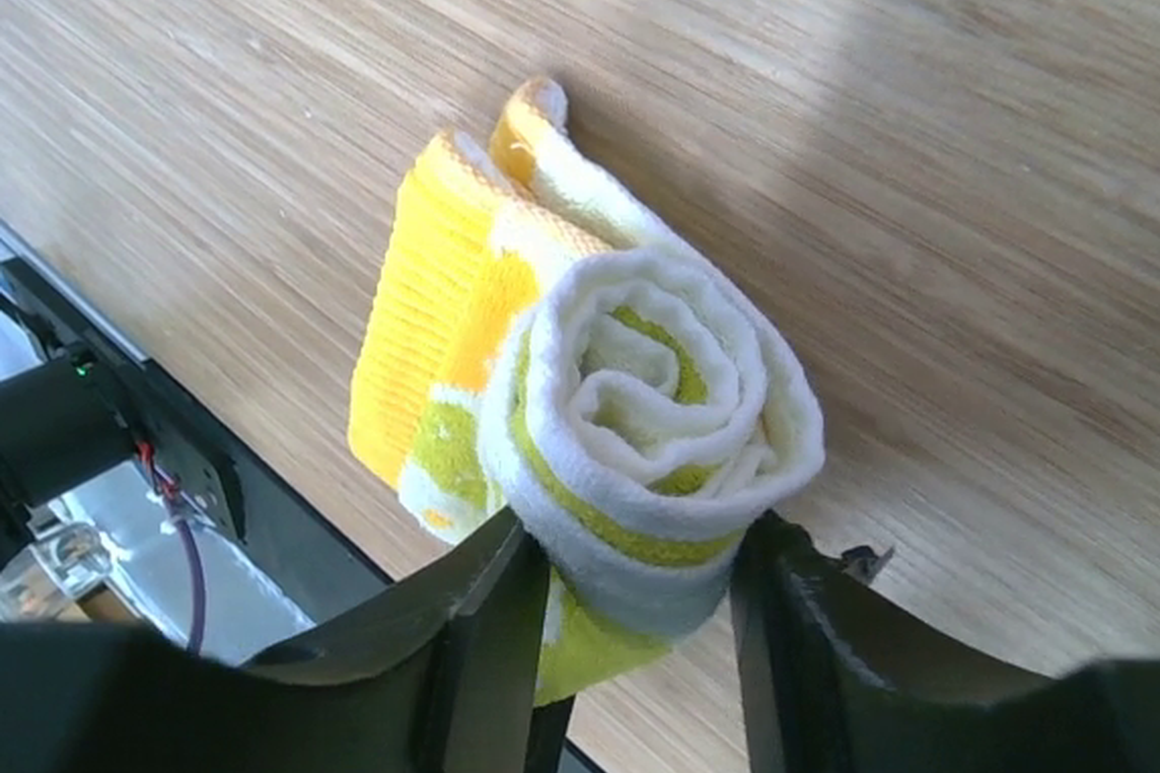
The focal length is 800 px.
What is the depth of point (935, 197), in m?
0.109
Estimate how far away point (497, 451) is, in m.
0.124
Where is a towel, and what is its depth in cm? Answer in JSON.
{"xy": [560, 366], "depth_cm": 11.6}
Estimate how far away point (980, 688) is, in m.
0.063
